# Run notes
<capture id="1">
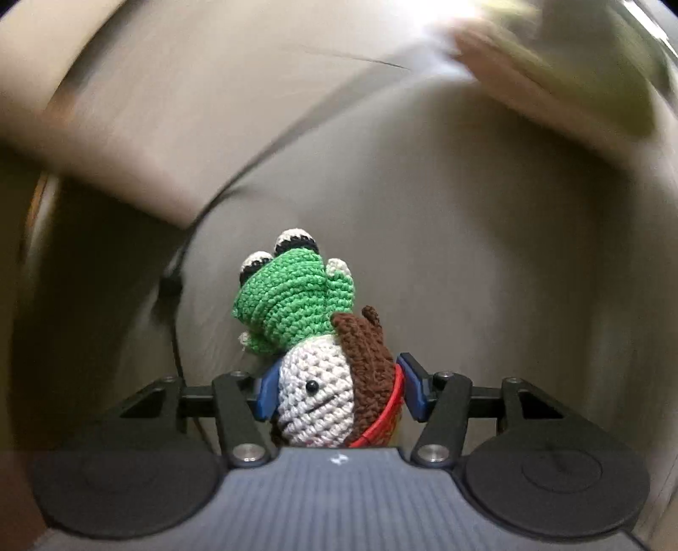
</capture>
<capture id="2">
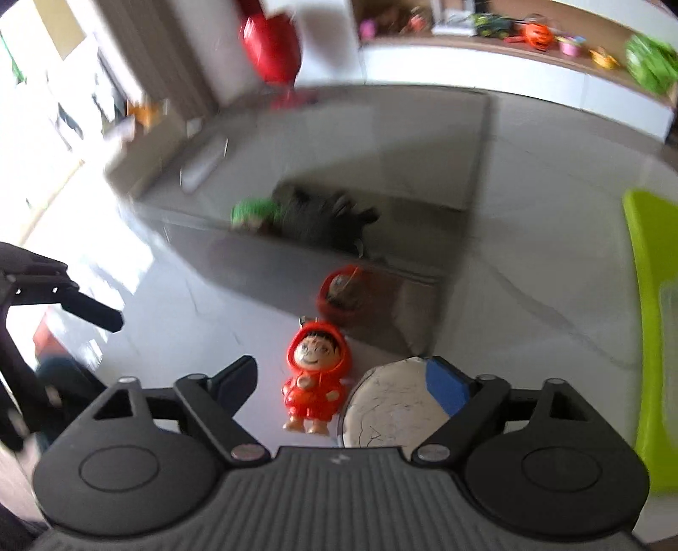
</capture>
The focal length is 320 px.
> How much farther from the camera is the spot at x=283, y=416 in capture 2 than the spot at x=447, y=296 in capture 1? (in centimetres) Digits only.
6.7
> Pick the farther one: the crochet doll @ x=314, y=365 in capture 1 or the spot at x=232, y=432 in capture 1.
crochet doll @ x=314, y=365 in capture 1
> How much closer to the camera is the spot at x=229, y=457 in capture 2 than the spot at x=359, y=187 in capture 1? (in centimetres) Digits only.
17.1
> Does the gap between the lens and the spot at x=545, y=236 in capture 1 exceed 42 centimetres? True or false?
False
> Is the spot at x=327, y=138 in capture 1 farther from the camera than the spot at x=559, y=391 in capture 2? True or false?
True
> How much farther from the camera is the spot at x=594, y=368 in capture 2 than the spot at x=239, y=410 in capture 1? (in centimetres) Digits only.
15.6
